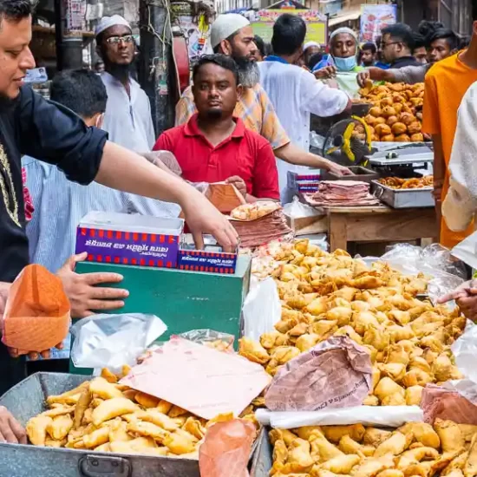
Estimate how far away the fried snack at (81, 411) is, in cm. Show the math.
Edge pixels: (89, 389), (73, 426)
Actual size: about 10.4 cm
Size in pixels = sqrt((89 - 73)^2 + (426 - 389)^2) = 40 px
Focal length: about 750 px
Distance from the camera = focal length * actual size / size in pixels = 750 * 10.4 / 40 = 195.0 cm
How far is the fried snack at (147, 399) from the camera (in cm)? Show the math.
Edge pixels: (134, 396), (157, 405)
Actual size: about 6.5 cm
Size in pixels = sqrt((157 - 134)^2 + (405 - 396)^2) = 25 px
Distance from the camera = focal length * actual size / size in pixels = 750 * 6.5 / 25 = 195.0 cm
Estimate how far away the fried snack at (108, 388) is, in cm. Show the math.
Edge pixels: (89, 382), (123, 396)
Actual size: about 9.3 cm
Size in pixels = sqrt((123 - 89)^2 + (396 - 382)^2) = 37 px
Distance from the camera = focal length * actual size / size in pixels = 750 * 9.3 / 37 = 188.5 cm
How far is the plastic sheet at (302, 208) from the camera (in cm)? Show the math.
Edge pixels: (293, 198), (320, 214)
Actual size: about 22.2 cm
Size in pixels = sqrt((320 - 293)^2 + (214 - 198)^2) = 31 px
Distance from the camera = focal length * actual size / size in pixels = 750 * 22.2 / 31 = 537.1 cm
